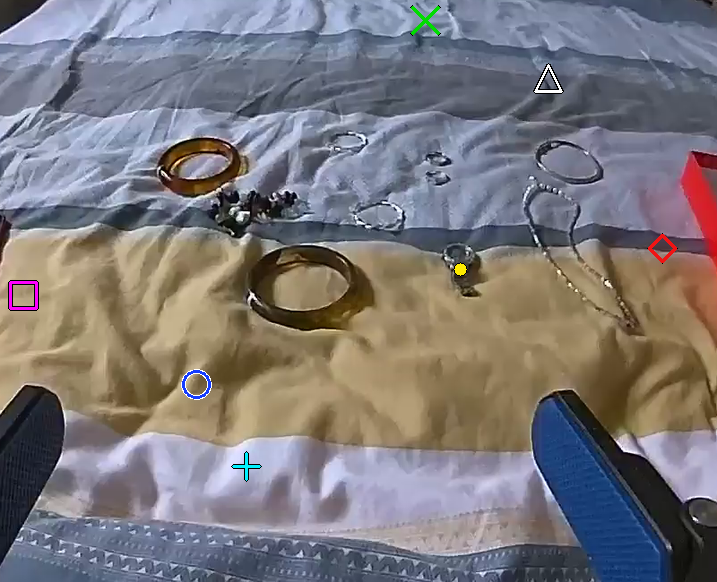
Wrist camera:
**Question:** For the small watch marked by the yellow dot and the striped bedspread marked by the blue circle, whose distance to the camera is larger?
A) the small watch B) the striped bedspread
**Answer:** A

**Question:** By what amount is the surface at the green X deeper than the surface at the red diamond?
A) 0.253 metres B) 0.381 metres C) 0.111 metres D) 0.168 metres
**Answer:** B

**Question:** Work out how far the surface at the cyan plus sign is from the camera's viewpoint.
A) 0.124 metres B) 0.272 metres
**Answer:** B

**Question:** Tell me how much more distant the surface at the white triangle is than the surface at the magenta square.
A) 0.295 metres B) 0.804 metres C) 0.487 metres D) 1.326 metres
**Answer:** A

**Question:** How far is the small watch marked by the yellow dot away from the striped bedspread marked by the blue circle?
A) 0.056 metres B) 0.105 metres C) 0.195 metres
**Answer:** C

